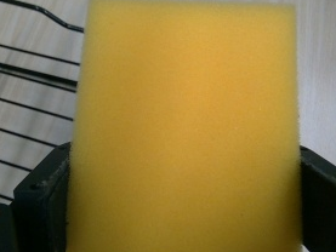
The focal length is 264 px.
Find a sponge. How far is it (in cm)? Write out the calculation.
Location: (183, 144)
Edge pixels: (73, 141), (297, 141)
Size in pixels = 297 - 73 = 224 px
Physical size ≈ 6.8 cm
Depth = focal length * physical size / size in pixels = 264 * 6.8 / 224 = 8.0 cm
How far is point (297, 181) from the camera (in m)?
0.079
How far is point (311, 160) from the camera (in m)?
0.081
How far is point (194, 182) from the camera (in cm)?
7.6
